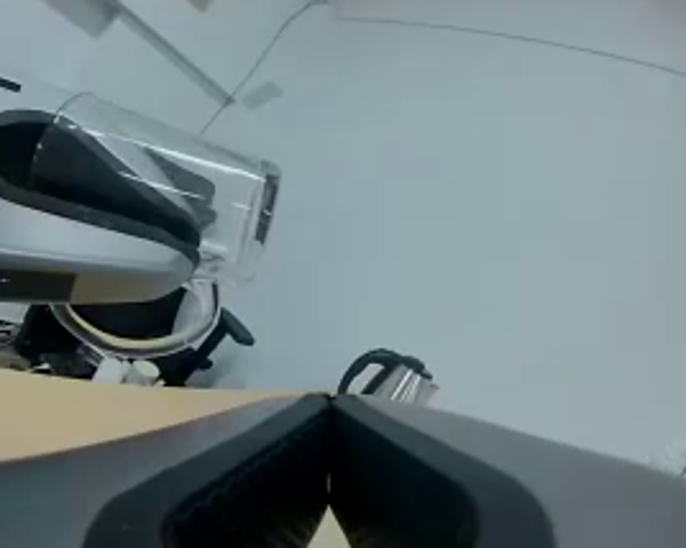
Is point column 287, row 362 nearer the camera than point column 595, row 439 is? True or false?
false
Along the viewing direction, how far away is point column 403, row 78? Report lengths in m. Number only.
1.32
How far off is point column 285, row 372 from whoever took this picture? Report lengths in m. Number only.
1.27
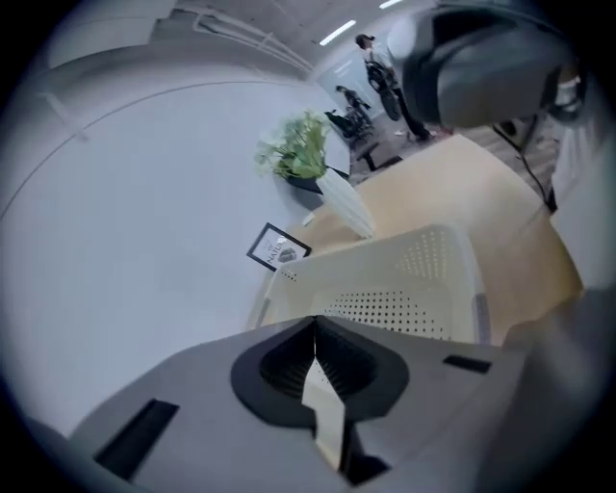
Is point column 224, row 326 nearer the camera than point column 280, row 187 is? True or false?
true
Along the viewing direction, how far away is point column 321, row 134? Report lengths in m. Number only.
0.25
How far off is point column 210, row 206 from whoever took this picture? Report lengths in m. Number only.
0.61
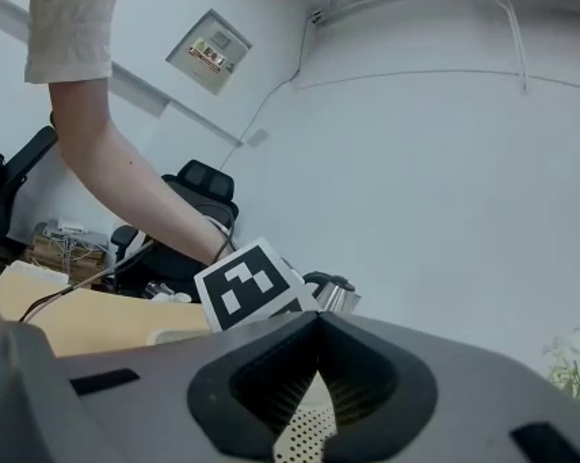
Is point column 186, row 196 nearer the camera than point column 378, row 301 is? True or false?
false
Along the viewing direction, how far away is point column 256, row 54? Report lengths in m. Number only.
1.30
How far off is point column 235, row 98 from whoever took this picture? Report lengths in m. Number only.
1.37
